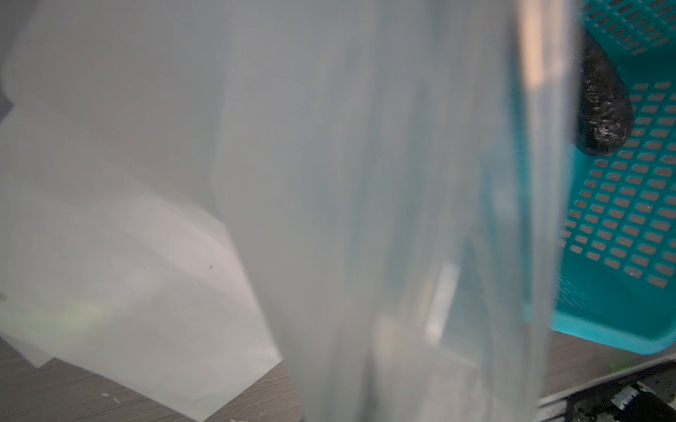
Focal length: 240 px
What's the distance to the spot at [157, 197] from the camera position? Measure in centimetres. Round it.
18

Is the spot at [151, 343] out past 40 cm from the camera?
no

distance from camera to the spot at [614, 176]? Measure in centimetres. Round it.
23

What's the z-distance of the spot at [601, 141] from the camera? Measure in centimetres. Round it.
22

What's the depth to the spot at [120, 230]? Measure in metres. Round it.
0.18

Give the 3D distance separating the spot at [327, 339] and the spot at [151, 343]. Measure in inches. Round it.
6

